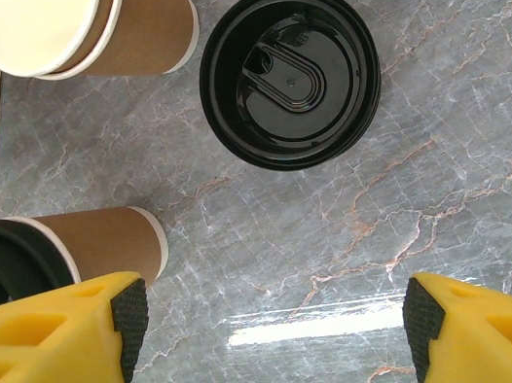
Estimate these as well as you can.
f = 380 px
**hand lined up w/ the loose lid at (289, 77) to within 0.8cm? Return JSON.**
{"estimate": false}

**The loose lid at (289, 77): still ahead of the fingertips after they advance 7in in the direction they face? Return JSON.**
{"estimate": false}

